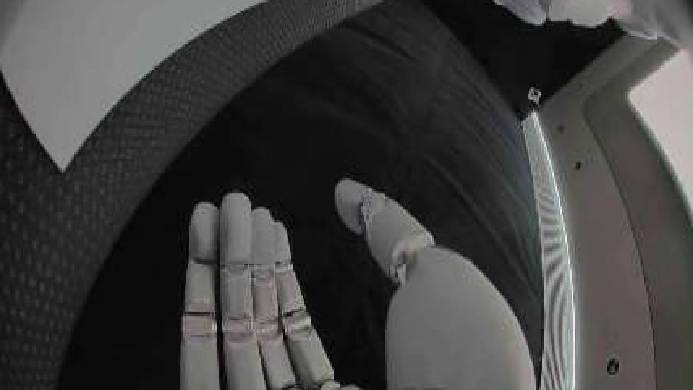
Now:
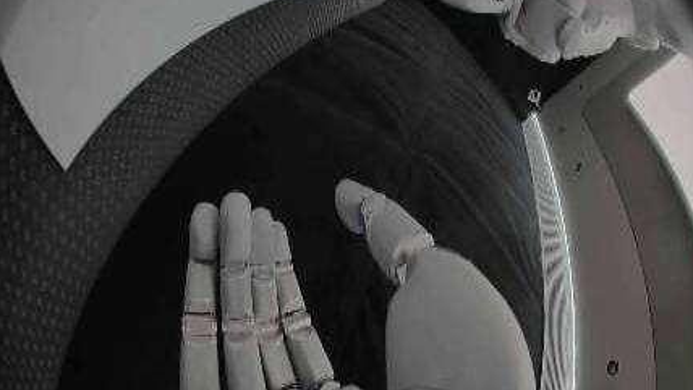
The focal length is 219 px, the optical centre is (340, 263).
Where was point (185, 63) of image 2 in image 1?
[183, 63]
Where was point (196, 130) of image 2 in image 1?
[195, 130]
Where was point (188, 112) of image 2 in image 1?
[187, 112]
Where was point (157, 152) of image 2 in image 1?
[156, 153]
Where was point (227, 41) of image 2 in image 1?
[225, 40]
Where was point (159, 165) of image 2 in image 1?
[158, 166]
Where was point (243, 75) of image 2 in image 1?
[242, 74]
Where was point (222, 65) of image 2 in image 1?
[221, 65]
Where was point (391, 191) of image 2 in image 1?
[391, 191]
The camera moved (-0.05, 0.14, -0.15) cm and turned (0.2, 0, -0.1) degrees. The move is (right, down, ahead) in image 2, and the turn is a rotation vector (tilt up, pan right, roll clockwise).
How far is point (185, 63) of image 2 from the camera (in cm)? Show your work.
Same point in image 1: (183, 63)
Lens distortion: too large to triangulate
Estimated depth ≈ 13.7 cm
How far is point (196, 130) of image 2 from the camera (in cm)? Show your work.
Same point in image 1: (195, 130)
Lens distortion: too large to triangulate
Estimated depth ≈ 21.1 cm
